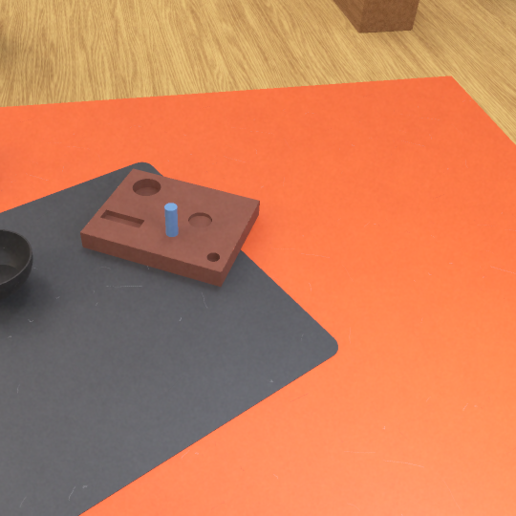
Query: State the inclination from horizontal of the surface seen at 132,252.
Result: 89°
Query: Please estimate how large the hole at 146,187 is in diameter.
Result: 3.3 cm
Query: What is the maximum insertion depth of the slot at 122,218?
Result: 0.7 cm
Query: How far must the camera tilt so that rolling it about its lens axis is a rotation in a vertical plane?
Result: 44°
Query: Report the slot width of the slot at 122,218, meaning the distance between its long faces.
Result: 1.4 cm
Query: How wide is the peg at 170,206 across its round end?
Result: 1.3 cm
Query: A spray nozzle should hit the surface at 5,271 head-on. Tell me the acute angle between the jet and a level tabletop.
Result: 90°
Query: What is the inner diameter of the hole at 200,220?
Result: 2.7 cm
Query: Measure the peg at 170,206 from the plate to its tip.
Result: 3.7 cm
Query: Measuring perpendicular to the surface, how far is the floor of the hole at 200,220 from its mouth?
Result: 0.5 cm
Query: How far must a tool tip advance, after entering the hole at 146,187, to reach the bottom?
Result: 1.3 cm
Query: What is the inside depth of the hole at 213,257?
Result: 0.8 cm
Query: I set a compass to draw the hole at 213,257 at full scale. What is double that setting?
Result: 1.4 cm
